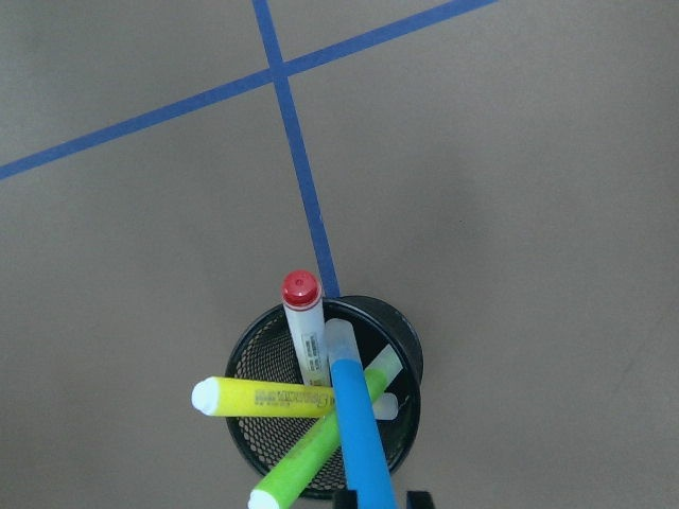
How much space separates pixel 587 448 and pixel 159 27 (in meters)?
0.391

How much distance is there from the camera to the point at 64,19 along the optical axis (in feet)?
1.201

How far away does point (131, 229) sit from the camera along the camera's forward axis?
13.70 inches

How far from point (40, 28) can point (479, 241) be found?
360mm

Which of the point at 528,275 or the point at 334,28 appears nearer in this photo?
the point at 528,275

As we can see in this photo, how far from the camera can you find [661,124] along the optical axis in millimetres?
277

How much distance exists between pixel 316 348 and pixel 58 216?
250mm

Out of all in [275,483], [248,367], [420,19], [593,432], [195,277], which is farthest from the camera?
[195,277]

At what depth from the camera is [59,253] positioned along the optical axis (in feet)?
1.181

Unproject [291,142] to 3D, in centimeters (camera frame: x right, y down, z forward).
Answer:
(-3.2, -7.3, 32.4)

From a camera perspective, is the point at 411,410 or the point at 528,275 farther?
the point at 528,275

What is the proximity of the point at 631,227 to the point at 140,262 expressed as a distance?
0.315 m

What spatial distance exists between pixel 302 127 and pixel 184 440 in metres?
0.227

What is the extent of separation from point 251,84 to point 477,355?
9.05 inches

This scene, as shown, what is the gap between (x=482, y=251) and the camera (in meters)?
0.296

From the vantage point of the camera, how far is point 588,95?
28.6 cm

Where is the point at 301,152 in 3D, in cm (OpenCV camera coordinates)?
(-2.5, -6.6, 32.3)

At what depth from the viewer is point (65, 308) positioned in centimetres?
35.8

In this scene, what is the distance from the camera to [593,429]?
28.0 centimetres

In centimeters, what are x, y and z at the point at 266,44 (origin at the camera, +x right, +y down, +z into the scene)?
(-4.9, -14.1, 33.0)

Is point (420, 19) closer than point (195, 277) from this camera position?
Yes

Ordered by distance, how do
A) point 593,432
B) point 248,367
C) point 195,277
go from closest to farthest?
point 248,367 < point 593,432 < point 195,277

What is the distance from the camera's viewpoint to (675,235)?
0.273m
